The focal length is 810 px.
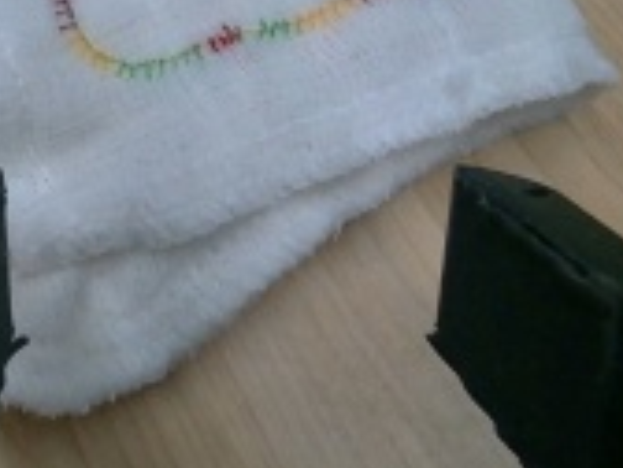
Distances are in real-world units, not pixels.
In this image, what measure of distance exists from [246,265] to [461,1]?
0.216ft

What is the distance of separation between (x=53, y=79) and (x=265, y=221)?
47 millimetres

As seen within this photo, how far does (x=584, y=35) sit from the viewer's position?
174 millimetres

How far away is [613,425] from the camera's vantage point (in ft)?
0.256

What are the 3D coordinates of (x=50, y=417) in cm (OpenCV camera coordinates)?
(-4.4, 3.1, 13.3)

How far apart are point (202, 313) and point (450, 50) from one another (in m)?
0.069

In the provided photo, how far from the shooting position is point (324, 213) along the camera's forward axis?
0.517ft

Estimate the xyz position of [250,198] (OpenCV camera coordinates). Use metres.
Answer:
(-0.011, -0.006, 0.148)

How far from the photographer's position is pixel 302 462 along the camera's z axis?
5.72 inches

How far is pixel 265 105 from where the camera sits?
0.148m

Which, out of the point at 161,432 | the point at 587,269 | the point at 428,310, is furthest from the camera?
the point at 428,310

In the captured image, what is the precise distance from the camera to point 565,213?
9.2cm

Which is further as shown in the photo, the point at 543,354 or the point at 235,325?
the point at 235,325

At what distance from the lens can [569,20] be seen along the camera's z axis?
0.570 ft

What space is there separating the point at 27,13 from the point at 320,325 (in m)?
0.080

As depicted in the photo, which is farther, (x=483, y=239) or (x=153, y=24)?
(x=153, y=24)

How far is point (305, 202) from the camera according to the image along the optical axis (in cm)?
15.7

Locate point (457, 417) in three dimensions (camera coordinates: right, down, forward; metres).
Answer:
(0.026, 0.033, 0.158)

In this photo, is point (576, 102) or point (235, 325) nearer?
point (235, 325)

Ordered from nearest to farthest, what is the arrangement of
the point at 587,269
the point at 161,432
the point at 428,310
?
the point at 587,269 → the point at 161,432 → the point at 428,310

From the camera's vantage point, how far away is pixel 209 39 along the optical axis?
0.481ft

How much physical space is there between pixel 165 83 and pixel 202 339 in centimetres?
4.7
